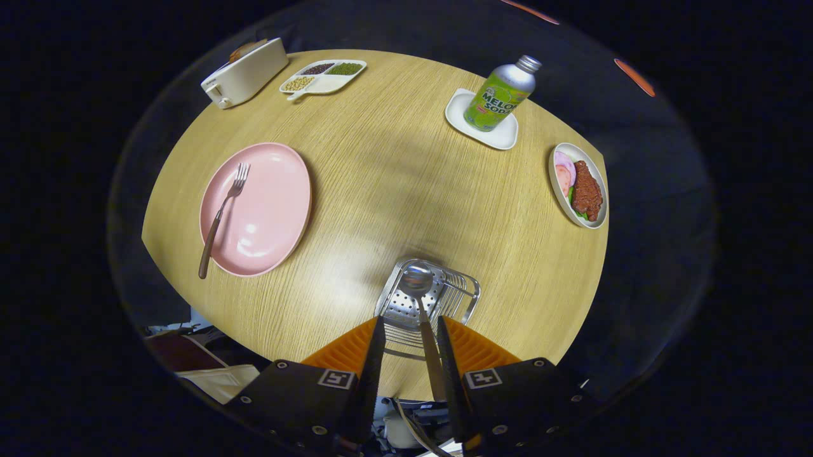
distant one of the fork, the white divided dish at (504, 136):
the white divided dish
